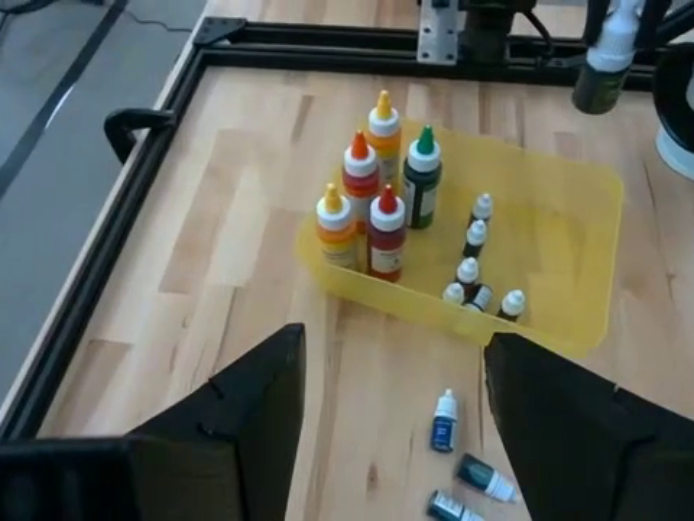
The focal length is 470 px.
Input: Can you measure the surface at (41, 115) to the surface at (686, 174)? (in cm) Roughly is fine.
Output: Approx. 219 centimetres
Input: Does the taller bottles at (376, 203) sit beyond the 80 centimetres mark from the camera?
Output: No
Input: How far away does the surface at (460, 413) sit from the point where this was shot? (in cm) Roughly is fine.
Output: Approx. 38 centimetres
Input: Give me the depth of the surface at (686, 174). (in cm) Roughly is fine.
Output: Approx. 49 centimetres
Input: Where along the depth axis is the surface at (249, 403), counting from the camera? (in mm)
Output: Approx. 67 millimetres
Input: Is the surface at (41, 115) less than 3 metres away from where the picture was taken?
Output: Yes
